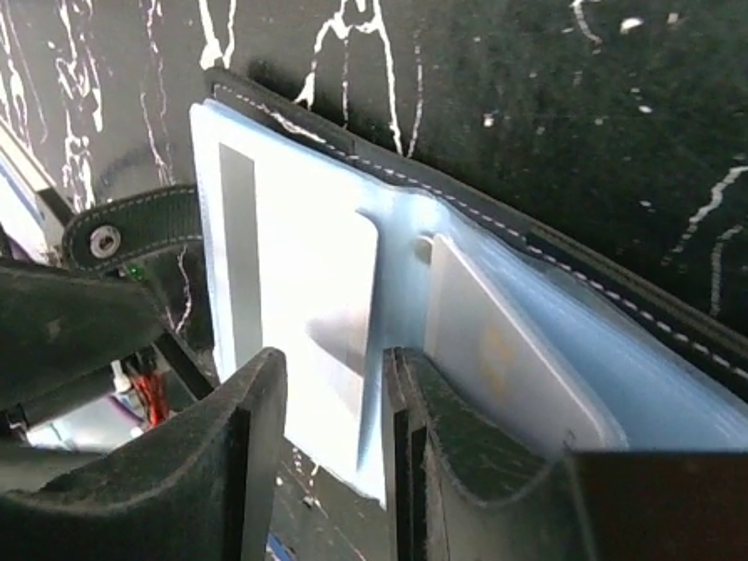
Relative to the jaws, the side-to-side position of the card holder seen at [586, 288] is 4.2 cm to the right.
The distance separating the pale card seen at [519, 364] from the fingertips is 5.4 cm.
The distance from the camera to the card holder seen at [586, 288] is 10.4 cm.
